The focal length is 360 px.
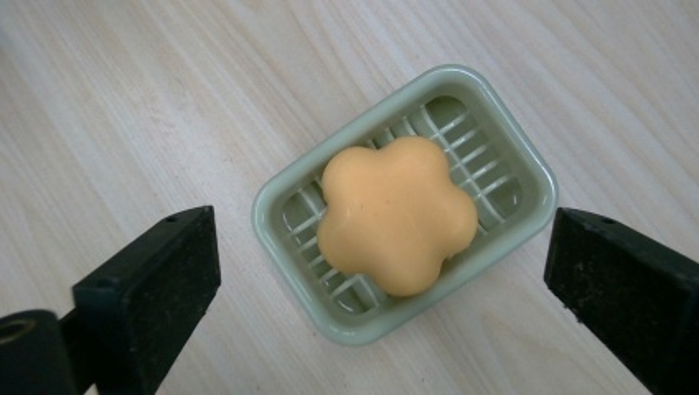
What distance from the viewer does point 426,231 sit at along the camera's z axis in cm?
13.2

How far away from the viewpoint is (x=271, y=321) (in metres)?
0.190

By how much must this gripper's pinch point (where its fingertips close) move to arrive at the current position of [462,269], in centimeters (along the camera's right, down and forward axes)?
(4.0, 2.5, 4.2)

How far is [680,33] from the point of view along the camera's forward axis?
0.593 feet

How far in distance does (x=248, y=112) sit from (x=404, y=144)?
0.098 meters

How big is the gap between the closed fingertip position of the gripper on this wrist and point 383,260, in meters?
0.028

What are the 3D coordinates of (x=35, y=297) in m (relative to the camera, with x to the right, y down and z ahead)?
(-0.174, 0.056, 0.198)

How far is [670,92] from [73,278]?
33.1 centimetres

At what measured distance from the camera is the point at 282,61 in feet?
0.632

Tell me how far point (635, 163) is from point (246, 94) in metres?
0.205

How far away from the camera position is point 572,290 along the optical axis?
8.6 cm

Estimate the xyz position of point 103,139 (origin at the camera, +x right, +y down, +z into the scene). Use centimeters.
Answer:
(-13.7, -3.2, 19.8)

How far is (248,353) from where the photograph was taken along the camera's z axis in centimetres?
19.1

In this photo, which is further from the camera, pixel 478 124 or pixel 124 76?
pixel 124 76

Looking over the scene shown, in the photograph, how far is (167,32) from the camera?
19.7 cm

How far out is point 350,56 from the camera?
0.191 metres

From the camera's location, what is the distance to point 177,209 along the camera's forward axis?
0.195m

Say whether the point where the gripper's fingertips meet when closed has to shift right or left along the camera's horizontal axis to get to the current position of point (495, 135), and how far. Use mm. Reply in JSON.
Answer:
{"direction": "right", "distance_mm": 58}

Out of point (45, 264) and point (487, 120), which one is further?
point (45, 264)

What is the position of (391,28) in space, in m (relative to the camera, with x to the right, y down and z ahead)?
(0.023, -0.089, 0.189)

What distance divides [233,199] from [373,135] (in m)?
0.083

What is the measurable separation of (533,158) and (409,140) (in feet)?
0.193

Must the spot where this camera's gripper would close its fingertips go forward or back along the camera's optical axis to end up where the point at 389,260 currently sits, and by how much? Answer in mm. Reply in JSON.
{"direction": "forward", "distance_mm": 21}

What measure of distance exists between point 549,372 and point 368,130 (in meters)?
0.154
